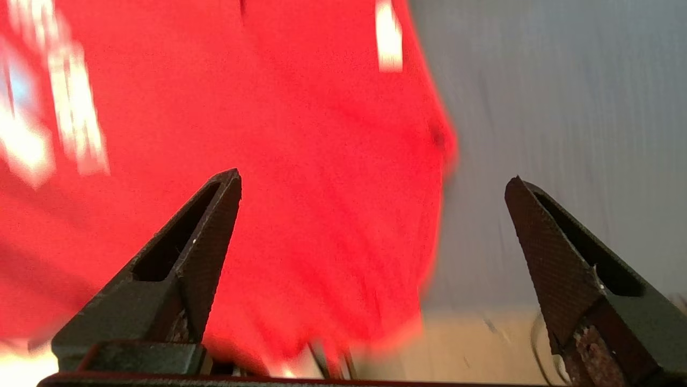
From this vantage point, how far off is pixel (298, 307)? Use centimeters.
The depth is 26.0 cm.

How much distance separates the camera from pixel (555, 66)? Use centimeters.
The depth is 22.9 cm.

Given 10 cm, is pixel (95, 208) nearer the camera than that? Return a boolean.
false

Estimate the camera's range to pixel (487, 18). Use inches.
The camera is 9.0 in from pixel (487, 18).

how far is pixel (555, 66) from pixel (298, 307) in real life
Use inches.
roughly 9.7 in

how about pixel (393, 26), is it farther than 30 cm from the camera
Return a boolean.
false

